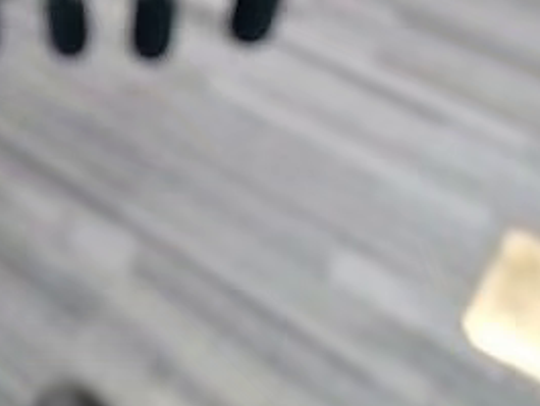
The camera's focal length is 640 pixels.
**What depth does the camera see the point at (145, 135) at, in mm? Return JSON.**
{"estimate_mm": 702}

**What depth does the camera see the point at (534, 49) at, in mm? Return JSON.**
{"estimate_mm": 769}

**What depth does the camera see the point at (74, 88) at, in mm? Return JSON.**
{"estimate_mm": 717}

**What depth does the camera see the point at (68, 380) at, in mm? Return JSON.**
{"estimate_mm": 609}

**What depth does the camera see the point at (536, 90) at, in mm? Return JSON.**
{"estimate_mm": 751}

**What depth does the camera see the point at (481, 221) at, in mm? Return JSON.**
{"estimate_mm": 696}

